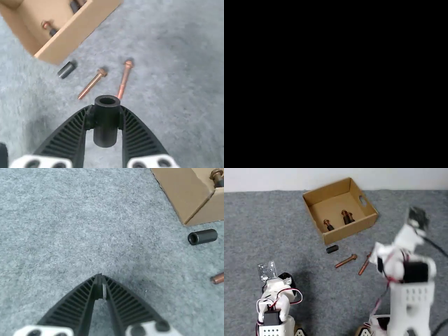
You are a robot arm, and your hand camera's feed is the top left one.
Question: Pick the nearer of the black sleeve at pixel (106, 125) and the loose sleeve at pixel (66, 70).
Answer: the black sleeve

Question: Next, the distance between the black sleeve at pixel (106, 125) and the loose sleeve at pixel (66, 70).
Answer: 22 centimeters

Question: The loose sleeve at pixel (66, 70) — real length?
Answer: 4 centimeters

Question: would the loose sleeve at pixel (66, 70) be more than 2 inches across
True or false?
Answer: false

